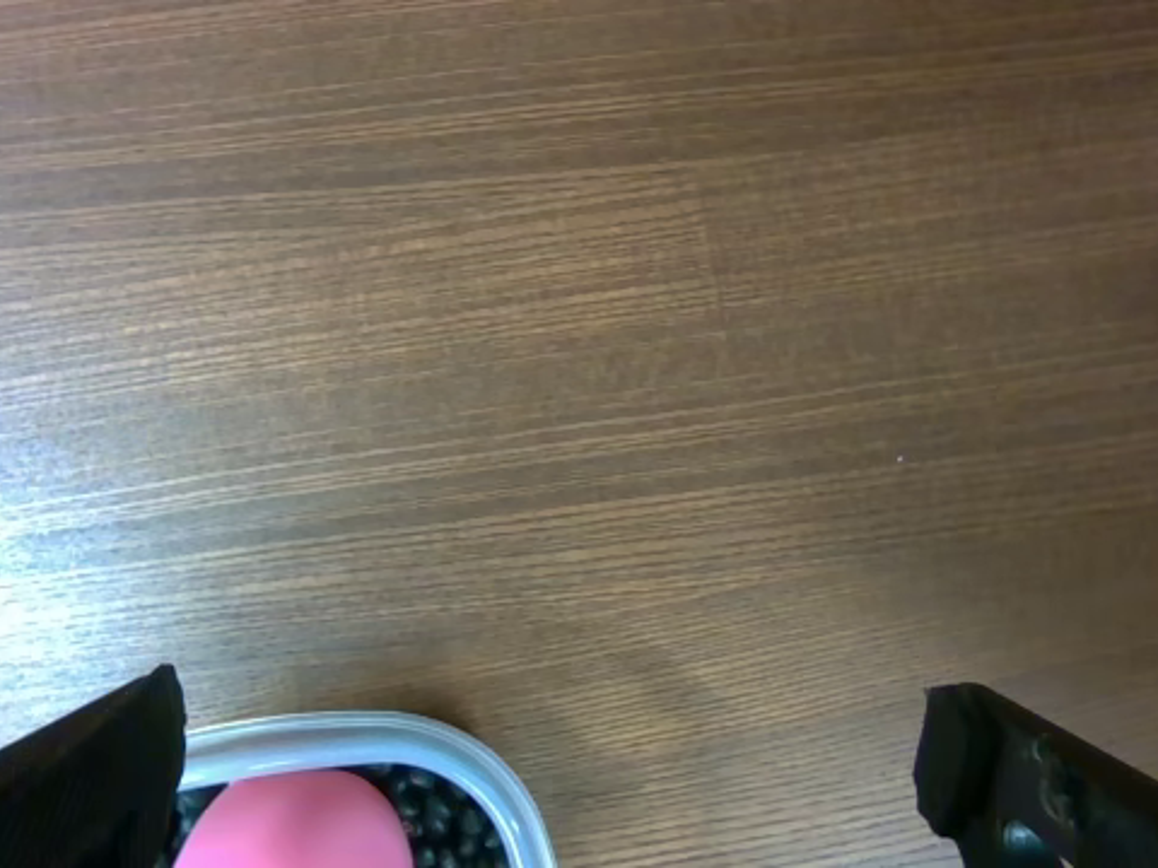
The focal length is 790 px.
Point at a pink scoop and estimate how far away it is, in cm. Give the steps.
Location: (300, 818)
Endpoints: (199, 819), (399, 819)
Apparent size = 399 - 199 = 200 px
True size: about 5.2 cm
Depth = focal length * true size / apparent size = 790 * 5.2 / 200 = 20.5 cm
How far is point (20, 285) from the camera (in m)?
0.275
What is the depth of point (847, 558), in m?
0.275
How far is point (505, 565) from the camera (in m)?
0.272
